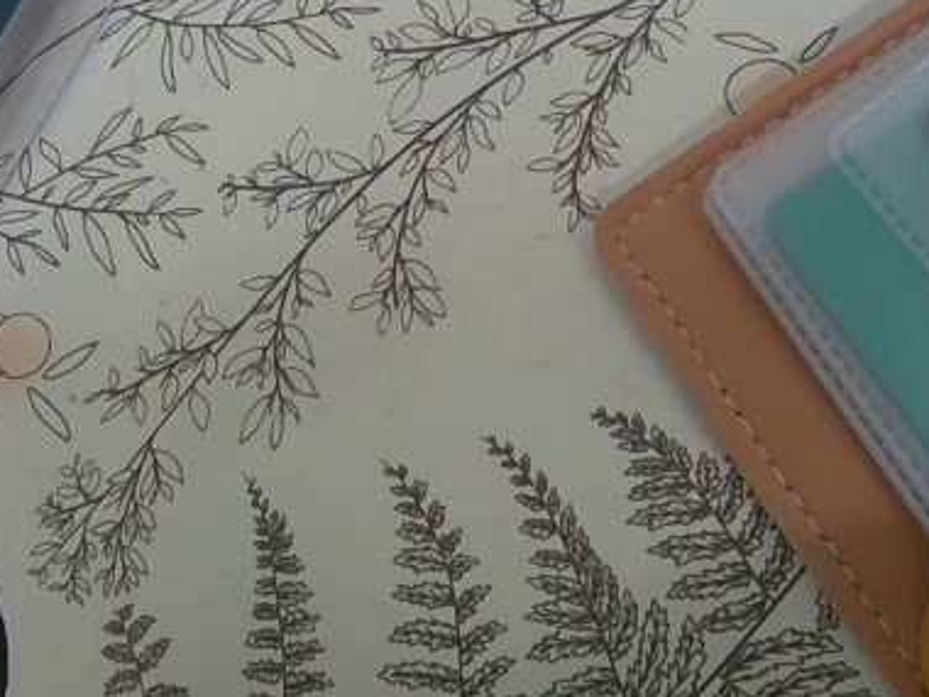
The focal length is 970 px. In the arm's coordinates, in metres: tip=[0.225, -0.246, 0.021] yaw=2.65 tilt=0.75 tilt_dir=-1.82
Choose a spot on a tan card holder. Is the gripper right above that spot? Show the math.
Tan card holder: at (776, 402)
Spot straight below the gripper: (493, 598)
Offset right in the image ≈ 0.033 m
Offset up in the image ≈ 0.020 m
Image right, in the arm's axes = (cos(yaw), sin(yaw)) = (cos(2.65), sin(2.65)) = (-0.882, 0.472)
Image up, in the arm's axes = (-sin(yaw), cos(yaw)) = (-0.472, -0.882)
Move = offset right × image right + offset up × image up = 0.033 × (-0.882, 0.472) + 0.020 × (-0.472, -0.882) = (-0.039, -0.002) m
Target = tip + move = (0.225, -0.246) + (-0.039, -0.002) = (0.186, -0.248) m
Length of the move = √((-0.039)² + (-0.002)²) = 0.039 m
Lined up (within 0.02 m)? 0.039 ≥ 0.02, so no
